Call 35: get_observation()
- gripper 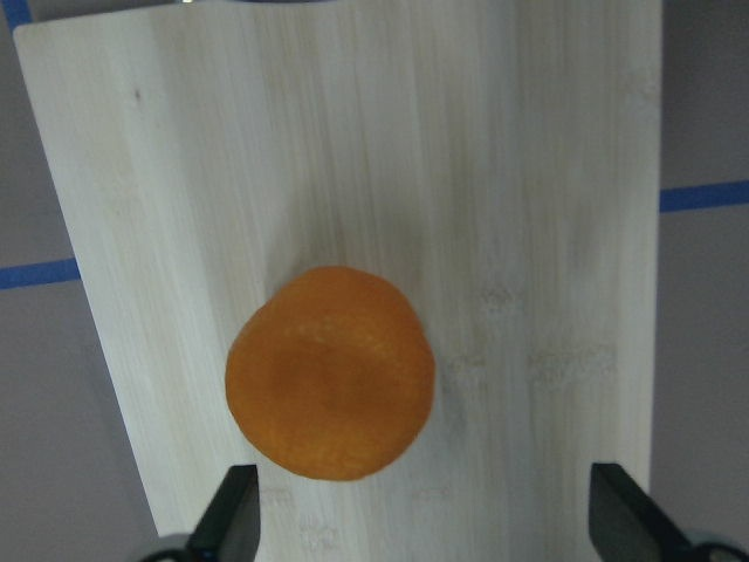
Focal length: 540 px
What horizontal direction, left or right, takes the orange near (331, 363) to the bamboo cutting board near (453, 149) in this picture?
Right.

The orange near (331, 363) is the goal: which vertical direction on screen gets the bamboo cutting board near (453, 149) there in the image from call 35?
Down.

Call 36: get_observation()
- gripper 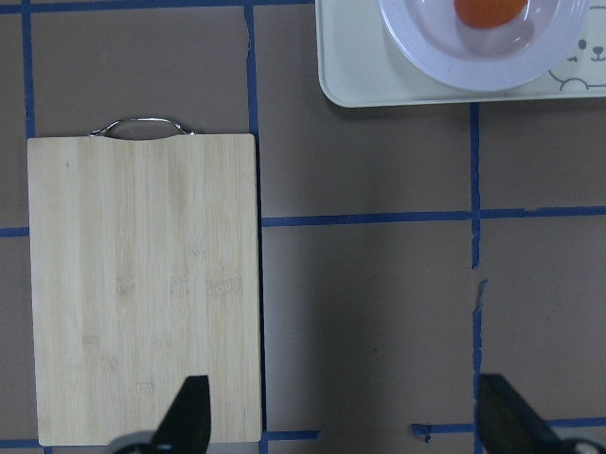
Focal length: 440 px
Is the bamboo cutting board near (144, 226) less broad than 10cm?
No.

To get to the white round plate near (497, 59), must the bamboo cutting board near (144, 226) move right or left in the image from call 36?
Right.

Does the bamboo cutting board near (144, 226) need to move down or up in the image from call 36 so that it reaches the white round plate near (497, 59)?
Up.

